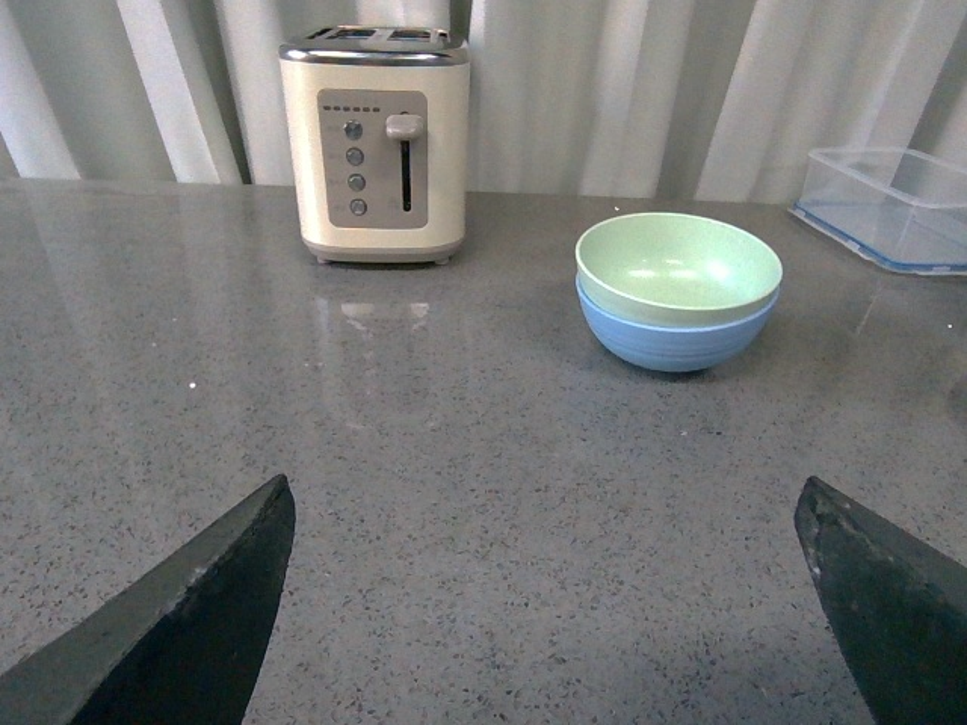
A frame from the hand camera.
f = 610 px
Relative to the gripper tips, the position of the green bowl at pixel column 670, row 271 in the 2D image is higher.
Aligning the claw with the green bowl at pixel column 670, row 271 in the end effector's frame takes 0.141 meters right and 0.102 meters down.
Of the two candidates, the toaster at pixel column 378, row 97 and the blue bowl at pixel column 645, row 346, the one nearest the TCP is the blue bowl.
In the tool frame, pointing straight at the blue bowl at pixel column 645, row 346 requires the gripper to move down.
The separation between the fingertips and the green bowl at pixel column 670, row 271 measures 0.417 meters.
